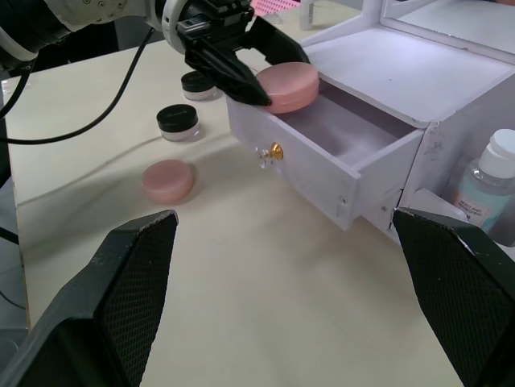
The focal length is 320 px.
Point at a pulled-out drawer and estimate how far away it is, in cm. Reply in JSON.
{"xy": [323, 165], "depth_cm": 20.2}
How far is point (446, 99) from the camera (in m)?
0.225
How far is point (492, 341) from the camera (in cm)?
6.1
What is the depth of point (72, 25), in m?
0.259
